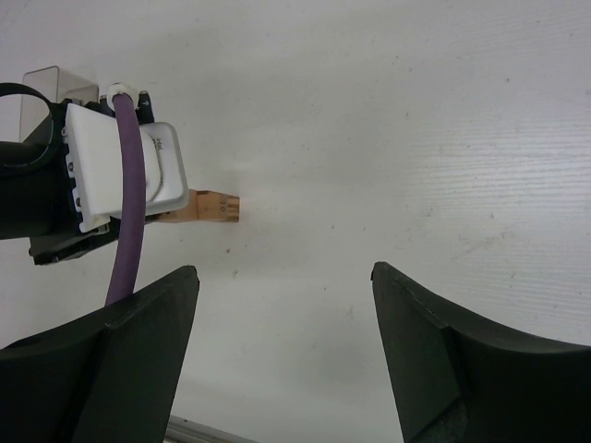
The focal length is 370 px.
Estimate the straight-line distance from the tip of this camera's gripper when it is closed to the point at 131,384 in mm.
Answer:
72

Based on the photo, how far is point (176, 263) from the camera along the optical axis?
17.72 inches

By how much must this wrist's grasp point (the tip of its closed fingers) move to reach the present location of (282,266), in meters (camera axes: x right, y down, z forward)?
(-0.011, 0.026, 0.244)

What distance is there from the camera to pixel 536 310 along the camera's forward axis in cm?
29.9

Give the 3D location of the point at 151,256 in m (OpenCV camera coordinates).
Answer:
(-0.187, 0.041, 0.467)

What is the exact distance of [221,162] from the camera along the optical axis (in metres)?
0.431

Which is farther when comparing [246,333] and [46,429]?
[246,333]

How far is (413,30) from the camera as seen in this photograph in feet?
1.151

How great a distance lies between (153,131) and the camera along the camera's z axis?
175 mm

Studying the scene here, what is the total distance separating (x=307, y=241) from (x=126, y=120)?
0.259m

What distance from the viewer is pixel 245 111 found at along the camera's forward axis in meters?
0.421

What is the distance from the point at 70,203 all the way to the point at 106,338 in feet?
0.510

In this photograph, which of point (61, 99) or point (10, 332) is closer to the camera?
point (61, 99)

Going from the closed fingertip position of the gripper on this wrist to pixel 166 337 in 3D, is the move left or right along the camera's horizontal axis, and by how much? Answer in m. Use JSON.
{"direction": "left", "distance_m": 0.036}

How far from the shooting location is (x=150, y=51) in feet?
1.597

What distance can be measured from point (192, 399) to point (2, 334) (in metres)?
0.395

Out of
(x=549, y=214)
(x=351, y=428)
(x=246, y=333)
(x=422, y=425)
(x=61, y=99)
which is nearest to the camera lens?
(x=422, y=425)

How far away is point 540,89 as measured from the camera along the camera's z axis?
0.306 m

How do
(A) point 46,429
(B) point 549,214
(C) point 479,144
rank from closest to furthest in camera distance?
(A) point 46,429 < (B) point 549,214 < (C) point 479,144

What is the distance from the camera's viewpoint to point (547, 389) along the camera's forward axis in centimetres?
5.0

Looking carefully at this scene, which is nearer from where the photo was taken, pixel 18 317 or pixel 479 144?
pixel 479 144

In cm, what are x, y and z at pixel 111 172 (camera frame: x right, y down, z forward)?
(-8.5, -2.4, 16.5)

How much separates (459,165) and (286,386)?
280 millimetres

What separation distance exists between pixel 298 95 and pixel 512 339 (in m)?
0.365

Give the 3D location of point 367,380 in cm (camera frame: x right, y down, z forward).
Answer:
(6.8, 15.1, 35.0)

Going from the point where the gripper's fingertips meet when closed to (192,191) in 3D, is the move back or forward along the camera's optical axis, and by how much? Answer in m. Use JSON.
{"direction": "forward", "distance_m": 0.196}

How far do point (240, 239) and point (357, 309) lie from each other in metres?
0.151
